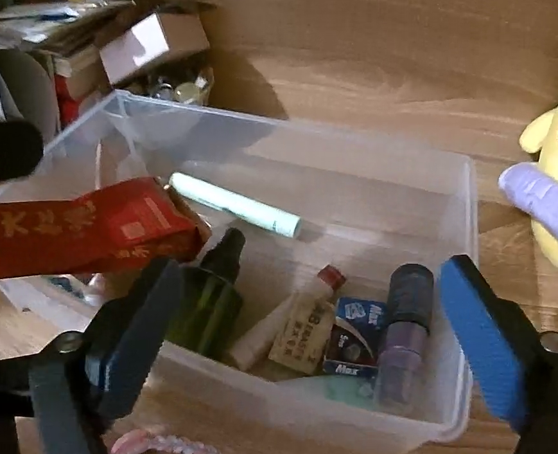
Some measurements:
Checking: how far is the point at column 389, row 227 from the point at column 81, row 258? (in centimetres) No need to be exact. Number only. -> 20
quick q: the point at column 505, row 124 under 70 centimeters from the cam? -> yes
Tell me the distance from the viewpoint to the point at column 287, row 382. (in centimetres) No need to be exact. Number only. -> 19
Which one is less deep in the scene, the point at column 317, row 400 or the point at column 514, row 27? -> point at column 317, row 400
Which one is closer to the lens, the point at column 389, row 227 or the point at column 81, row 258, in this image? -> point at column 81, row 258
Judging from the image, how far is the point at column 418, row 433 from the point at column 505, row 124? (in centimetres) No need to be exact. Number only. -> 28
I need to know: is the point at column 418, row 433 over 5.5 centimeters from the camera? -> yes
